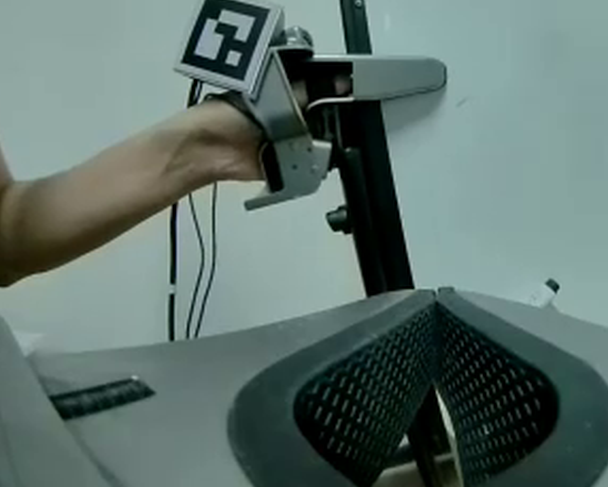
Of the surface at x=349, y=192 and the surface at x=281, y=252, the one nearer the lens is the surface at x=349, y=192.
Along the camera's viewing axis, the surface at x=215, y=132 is 238 mm out.
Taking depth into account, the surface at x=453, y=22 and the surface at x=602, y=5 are 162 mm apart.
